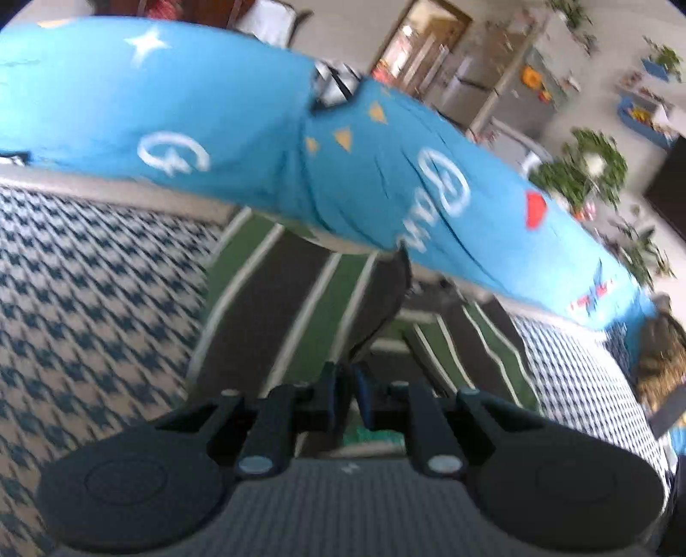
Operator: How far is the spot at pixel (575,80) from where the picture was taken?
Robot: 152.4 centimetres.
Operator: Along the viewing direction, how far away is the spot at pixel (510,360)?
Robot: 29.7 centimetres.
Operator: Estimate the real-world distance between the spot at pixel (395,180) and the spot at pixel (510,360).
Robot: 22.6 centimetres.
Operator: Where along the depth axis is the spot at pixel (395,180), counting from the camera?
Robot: 32.7 centimetres.
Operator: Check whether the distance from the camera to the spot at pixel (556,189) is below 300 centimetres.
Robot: Yes.
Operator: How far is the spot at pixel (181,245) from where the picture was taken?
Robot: 23.6 centimetres.
